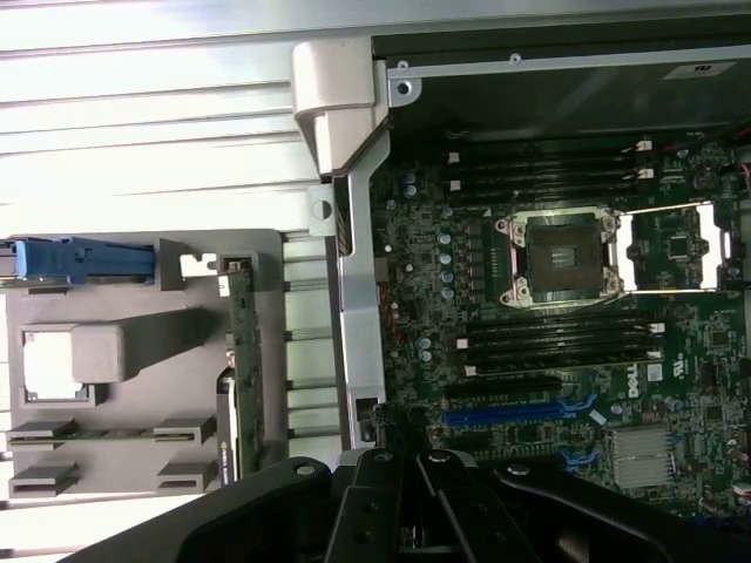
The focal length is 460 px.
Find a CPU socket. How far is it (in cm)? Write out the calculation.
Location: (561, 249)
Edge pixels: (509, 260), (613, 254)
Size in the image = sqrt((613 - 509)**2 + (260 - 254)**2) = 104 px
Actual size ~ 8.0 cm
Depth = focal length * actual size / size in the image = 460 * 8.0 / 104 = 35.4 cm
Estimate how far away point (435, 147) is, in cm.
34.5
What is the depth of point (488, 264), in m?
0.35
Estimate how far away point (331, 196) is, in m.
0.22
